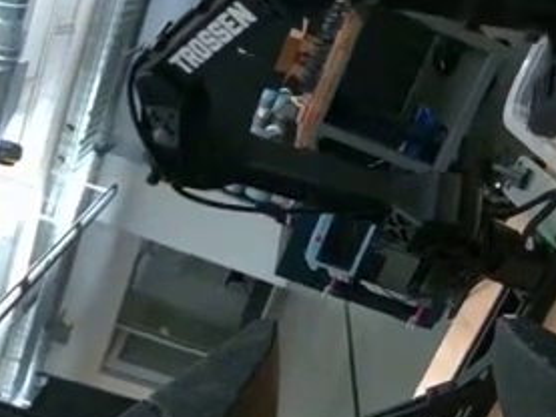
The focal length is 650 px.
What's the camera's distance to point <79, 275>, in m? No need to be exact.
The camera is separated from point <79, 275> by 5.33 metres.
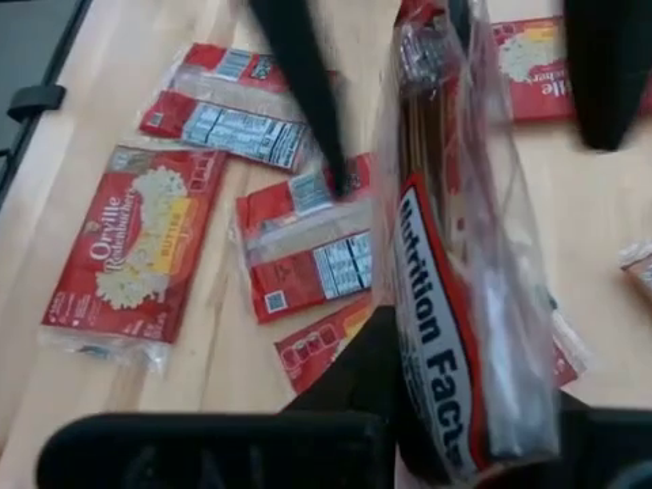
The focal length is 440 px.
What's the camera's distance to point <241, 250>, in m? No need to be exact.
The camera is separated from point <241, 250> by 0.33 metres.
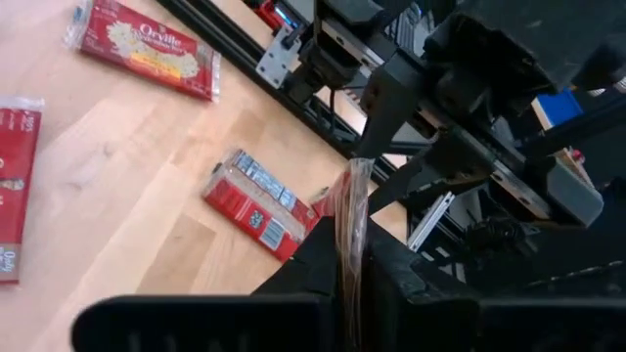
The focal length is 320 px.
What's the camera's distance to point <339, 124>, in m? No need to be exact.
The camera is separated from point <339, 124> by 0.64 metres.
